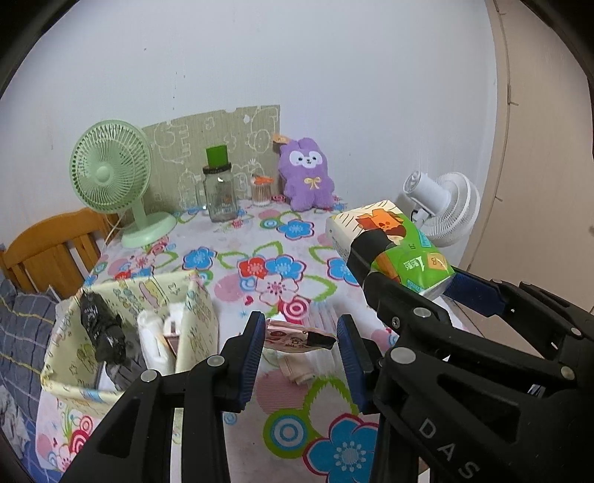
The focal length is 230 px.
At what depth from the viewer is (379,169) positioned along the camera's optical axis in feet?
2.43

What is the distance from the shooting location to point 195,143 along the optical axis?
1.778 feet

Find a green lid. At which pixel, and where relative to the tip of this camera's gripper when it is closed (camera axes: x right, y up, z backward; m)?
(217, 156), offset (-0.192, 0.274, -0.341)

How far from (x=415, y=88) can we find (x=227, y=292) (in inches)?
35.09

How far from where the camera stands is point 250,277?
0.38 metres

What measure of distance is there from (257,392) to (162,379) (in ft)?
0.62

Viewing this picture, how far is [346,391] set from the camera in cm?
22.0

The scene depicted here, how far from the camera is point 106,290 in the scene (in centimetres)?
21.5

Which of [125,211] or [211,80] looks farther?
[125,211]

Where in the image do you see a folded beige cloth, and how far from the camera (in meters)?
(301,366), 0.233 meters

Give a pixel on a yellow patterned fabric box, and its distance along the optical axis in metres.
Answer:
(203, 328), 0.214 metres

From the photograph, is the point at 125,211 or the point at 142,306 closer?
the point at 142,306

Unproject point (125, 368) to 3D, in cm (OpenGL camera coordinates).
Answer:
(-20.1, -12.7, -18.5)

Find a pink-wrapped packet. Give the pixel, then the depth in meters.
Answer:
(297, 336), 0.120 meters

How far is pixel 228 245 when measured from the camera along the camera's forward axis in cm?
46.2

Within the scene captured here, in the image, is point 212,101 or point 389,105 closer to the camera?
point 212,101

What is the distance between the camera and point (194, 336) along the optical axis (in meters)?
0.18

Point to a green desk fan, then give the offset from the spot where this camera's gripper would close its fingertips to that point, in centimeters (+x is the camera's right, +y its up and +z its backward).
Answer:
(115,178), offset (-37.8, 20.1, -20.4)

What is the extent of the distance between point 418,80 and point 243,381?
0.96 meters

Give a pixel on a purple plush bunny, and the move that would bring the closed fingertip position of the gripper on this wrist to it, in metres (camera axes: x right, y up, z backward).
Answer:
[308,178], offset (0.024, 0.243, -0.434)

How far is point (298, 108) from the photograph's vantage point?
1.847 feet

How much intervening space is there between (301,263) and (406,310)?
1.062 feet

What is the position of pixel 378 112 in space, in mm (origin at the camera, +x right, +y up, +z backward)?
(266, 493, -614)
